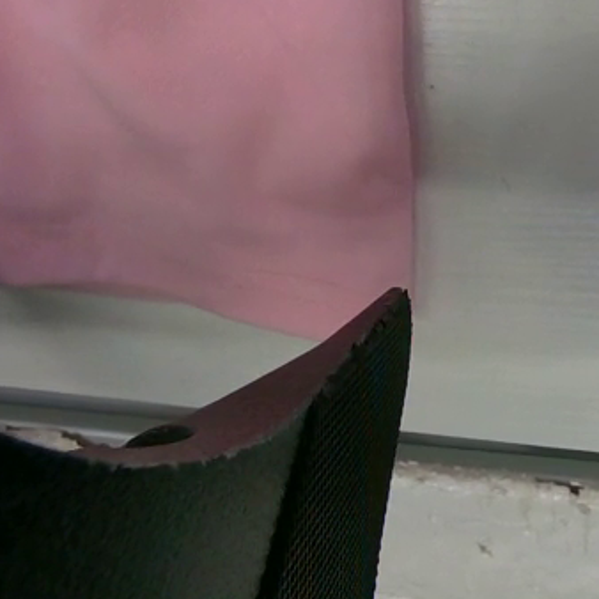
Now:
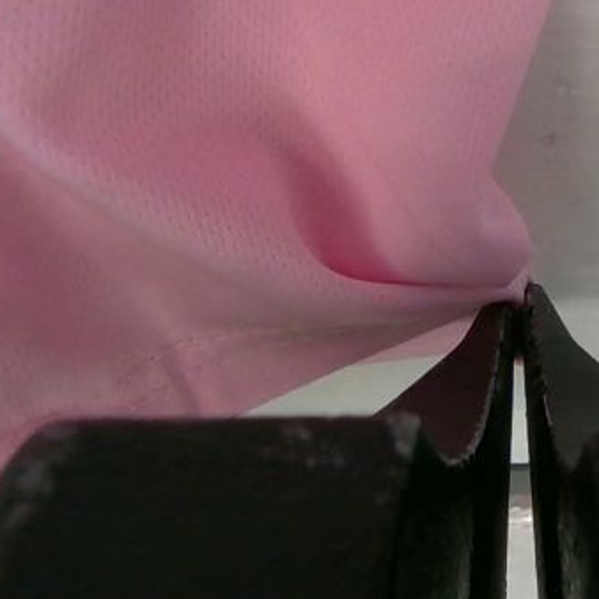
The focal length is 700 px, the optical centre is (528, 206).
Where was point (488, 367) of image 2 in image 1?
on the gripper
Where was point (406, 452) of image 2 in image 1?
on the gripper
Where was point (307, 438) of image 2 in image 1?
on the gripper
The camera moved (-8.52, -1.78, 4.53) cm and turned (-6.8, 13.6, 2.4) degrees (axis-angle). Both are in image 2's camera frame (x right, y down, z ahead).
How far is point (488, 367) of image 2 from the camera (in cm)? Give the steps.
In image 1: it moves with the camera, so can't triangulate
Estimated depth ≈ 10.1 cm
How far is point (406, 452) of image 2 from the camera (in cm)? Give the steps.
In image 1: it moves with the camera, so can't triangulate
Estimated depth ≈ 3.5 cm
